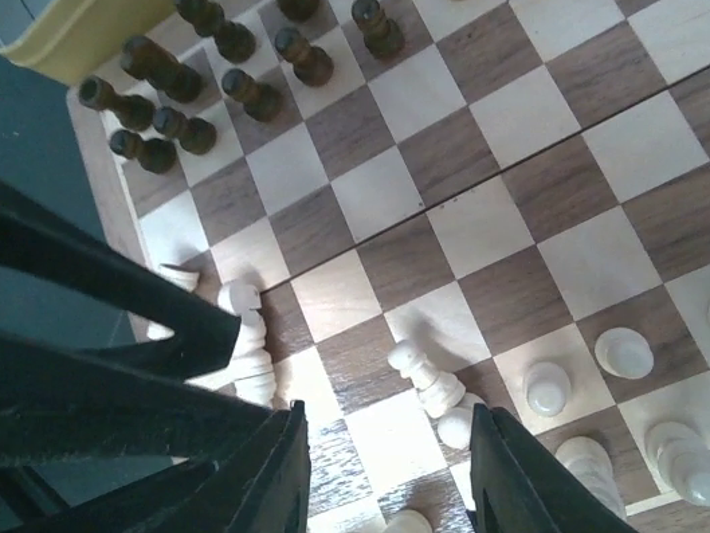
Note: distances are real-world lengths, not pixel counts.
How far off is the point at (557, 243) from the point at (278, 0)?
=> 148 millimetres.
Which is closer: the point at (557, 243), the point at (278, 0)?
=> The point at (557, 243).
Please identify which of the point at (529, 478) and the point at (546, 270) is nearest the camera.
=> The point at (529, 478).
Checking: how far is the point at (473, 316) from my camera right now?
=> 188 millimetres.
Depth of the point at (248, 326) from the viewer?
=> 204 millimetres.
I'm wondering how far the point at (473, 316) is from the point at (248, 326).
=> 85 millimetres.
How far into the scene is the point at (79, 65), counting from the camera?
=> 260 millimetres.
